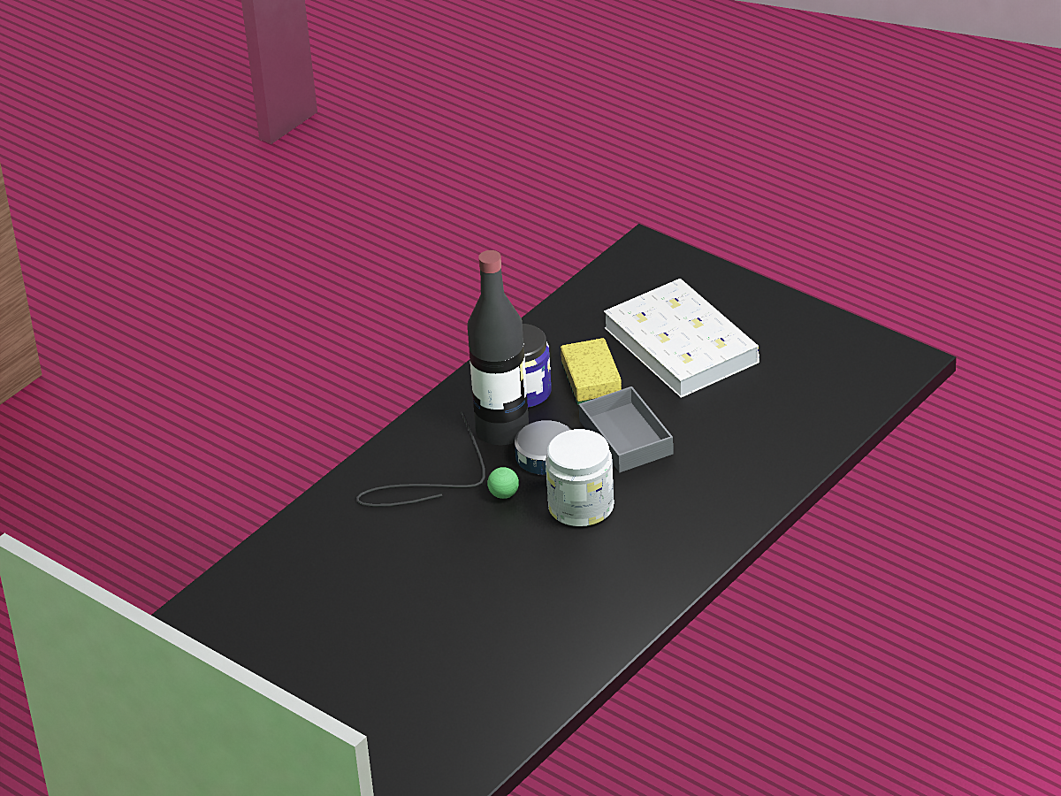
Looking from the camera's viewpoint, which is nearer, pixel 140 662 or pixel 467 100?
pixel 140 662

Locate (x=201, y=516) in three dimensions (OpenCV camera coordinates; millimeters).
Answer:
(-607, 219, 5531)

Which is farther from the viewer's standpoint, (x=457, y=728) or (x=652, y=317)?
(x=652, y=317)

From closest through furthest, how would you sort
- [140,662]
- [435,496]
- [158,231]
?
[140,662]
[435,496]
[158,231]

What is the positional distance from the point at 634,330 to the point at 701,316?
0.102m

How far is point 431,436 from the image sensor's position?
13.892 feet

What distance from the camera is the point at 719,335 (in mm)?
4328

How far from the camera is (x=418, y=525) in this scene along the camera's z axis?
160.97 inches

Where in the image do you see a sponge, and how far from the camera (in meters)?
(590, 370), 4.277 meters

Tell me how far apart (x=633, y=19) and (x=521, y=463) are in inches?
110.14

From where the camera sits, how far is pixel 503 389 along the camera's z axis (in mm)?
4149

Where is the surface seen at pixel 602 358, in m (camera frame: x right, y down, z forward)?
(0.103, -0.056, 4.296)

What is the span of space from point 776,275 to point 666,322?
5.531 feet

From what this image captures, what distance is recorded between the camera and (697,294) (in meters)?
4.407

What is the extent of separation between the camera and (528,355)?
4.211 meters

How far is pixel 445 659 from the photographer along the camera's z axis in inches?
152.92

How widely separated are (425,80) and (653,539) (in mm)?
2763

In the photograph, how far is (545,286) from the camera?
6.024 meters

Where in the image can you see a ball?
[503,483]
